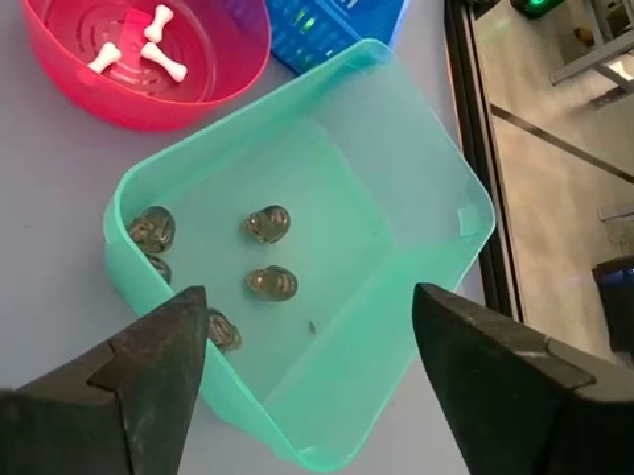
How far apart are the fingertips and the white bone at (151, 53) in inches?
6.9
How far apart are the fingertips and the teal bin at (336, 149) in inches?
7.6
How far apart are the fingertips and the small dark brownish trinket at (153, 224) in inches?
3.8
